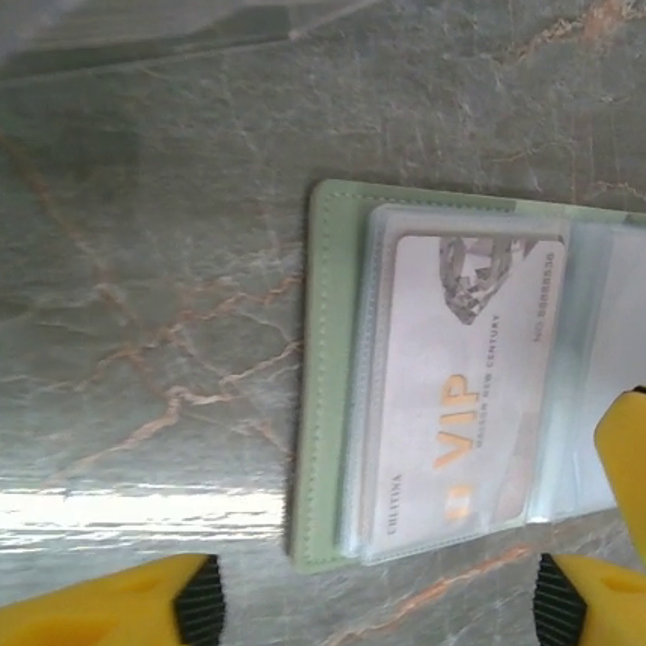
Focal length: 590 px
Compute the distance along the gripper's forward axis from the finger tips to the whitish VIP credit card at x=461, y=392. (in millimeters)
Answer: 73 millimeters
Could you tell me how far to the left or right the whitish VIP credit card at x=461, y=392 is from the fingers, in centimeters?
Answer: right by 2.2 centimeters
